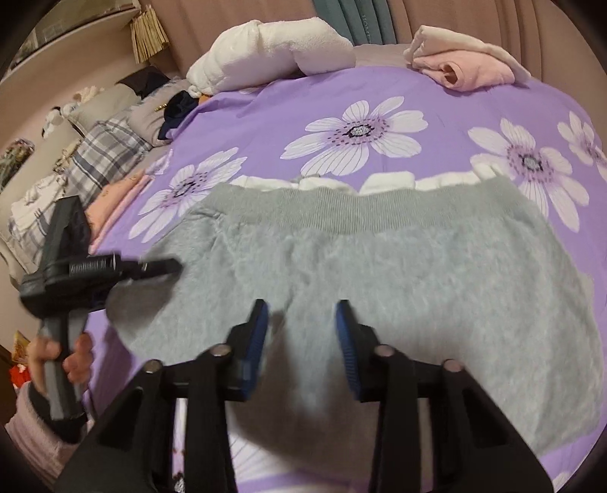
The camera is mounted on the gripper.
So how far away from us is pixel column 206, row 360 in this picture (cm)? Roughly 7.0 cm from the viewpoint.
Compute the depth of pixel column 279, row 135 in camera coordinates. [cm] The depth is 41.6 cm.
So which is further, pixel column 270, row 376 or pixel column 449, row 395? Pixel column 270, row 376 lies farther out.
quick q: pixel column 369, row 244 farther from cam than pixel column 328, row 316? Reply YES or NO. YES
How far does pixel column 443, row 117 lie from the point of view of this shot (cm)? Its depth is about 30.4 cm.
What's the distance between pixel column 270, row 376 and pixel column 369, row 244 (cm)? ~11.7 cm
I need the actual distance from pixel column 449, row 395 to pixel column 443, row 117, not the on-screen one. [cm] ~42.0 cm
